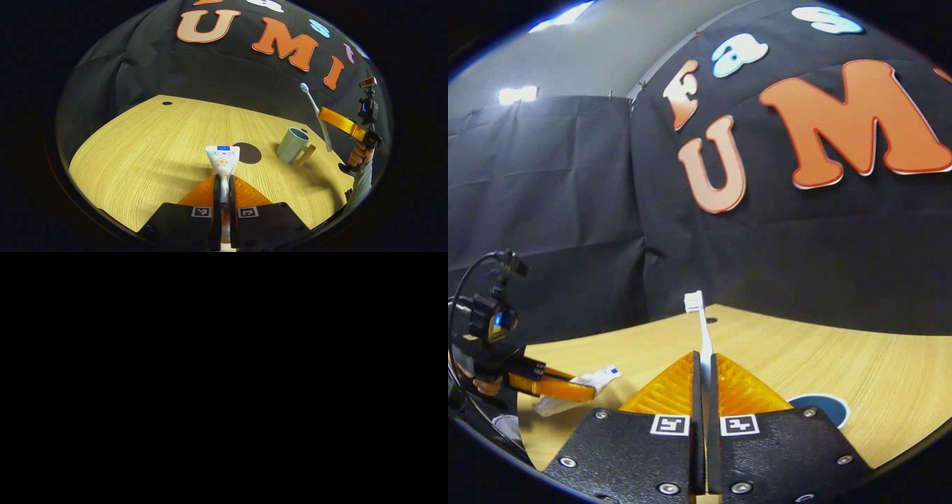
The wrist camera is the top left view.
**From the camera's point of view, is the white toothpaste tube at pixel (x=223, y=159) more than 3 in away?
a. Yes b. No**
a

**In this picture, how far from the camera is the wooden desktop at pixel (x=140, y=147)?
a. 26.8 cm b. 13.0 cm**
a

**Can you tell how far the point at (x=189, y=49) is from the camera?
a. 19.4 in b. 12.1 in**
a

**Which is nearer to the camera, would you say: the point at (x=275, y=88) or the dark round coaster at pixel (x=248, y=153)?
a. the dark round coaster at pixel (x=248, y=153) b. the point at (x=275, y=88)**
a

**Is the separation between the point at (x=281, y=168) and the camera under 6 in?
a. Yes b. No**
b

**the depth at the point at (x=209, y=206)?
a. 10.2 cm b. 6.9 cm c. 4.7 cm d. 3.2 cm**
b

